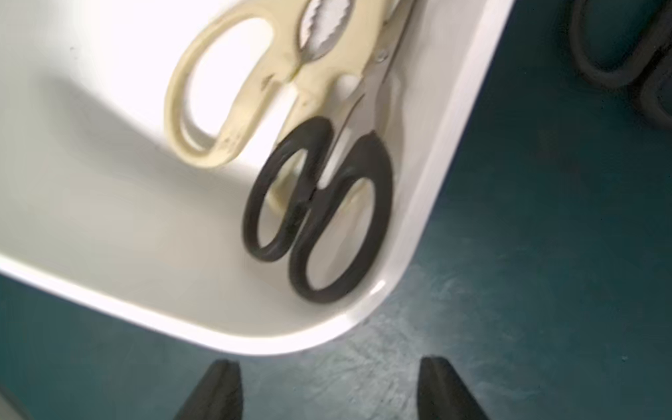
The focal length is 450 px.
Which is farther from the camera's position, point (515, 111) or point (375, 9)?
point (515, 111)

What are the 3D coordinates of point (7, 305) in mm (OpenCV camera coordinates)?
(-167, 44, 223)

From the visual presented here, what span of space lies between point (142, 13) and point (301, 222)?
0.103 m

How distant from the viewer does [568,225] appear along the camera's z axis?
18.4cm

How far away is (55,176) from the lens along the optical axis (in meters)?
0.155

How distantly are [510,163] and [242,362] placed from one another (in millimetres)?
141

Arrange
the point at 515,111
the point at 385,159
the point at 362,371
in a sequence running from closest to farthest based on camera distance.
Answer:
the point at 385,159 → the point at 515,111 → the point at 362,371

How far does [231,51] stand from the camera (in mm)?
169

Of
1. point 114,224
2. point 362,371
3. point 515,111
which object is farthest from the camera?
point 362,371

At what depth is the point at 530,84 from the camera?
6.91 inches

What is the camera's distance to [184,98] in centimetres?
17.4

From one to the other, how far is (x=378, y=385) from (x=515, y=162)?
10.4 cm

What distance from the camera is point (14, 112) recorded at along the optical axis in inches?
5.99

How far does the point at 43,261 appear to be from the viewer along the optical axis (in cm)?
13.2

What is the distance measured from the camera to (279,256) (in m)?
0.155

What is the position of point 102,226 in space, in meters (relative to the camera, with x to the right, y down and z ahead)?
(-0.081, 0.005, 0.151)

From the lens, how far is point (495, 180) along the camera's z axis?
0.184 meters

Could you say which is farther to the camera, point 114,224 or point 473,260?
point 473,260

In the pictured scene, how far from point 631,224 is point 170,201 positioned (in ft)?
0.580

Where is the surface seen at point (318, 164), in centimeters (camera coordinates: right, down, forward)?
(-0.6, -1.5, 15.6)

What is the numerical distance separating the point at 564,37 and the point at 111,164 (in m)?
0.181

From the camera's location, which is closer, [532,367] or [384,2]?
[384,2]

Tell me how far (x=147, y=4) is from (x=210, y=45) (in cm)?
3.2
